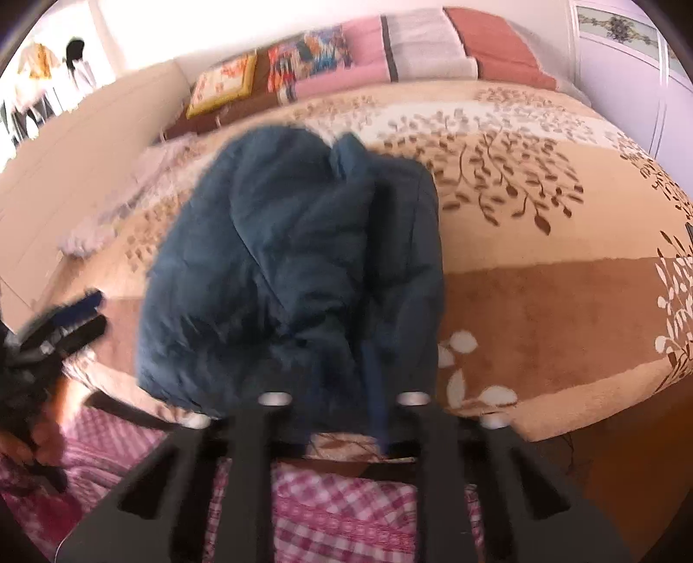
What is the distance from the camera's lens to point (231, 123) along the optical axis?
90.1 cm

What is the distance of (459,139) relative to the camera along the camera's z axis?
0.408 meters

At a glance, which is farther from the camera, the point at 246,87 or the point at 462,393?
the point at 246,87

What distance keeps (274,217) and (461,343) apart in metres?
0.180

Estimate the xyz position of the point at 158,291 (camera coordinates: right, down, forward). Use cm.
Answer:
(-15.8, 0.7, 19.1)

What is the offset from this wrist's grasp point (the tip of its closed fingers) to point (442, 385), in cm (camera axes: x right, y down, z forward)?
(7.8, 4.5, 6.5)

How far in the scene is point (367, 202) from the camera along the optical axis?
18.5 cm

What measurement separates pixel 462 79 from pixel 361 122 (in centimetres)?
54.9

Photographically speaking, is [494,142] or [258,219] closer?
[258,219]

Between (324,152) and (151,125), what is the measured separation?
143.5cm

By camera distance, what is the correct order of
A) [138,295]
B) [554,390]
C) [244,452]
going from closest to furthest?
[244,452] < [554,390] < [138,295]

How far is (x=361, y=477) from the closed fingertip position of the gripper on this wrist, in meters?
0.115

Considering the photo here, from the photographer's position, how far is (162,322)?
17.9 centimetres

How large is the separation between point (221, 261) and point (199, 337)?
5.9 cm

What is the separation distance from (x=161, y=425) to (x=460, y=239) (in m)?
0.386

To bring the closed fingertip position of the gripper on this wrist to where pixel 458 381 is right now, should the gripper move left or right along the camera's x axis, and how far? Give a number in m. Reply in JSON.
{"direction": "right", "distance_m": 0.092}

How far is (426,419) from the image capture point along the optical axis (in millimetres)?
71

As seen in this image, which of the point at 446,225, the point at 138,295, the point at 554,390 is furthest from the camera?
the point at 138,295

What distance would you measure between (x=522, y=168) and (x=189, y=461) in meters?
0.479

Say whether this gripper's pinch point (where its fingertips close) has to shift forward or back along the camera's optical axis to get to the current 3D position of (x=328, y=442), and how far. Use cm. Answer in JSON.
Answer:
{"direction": "forward", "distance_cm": 5.5}

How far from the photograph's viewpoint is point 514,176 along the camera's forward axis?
0.314m

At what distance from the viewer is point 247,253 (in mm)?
185

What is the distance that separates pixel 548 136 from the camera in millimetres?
378

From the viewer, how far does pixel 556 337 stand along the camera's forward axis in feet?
0.599

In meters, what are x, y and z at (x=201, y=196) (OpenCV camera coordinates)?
(-0.130, -0.080, 0.214)

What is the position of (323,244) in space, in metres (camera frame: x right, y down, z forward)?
(-0.013, -0.026, 0.176)

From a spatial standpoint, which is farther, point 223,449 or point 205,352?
point 205,352
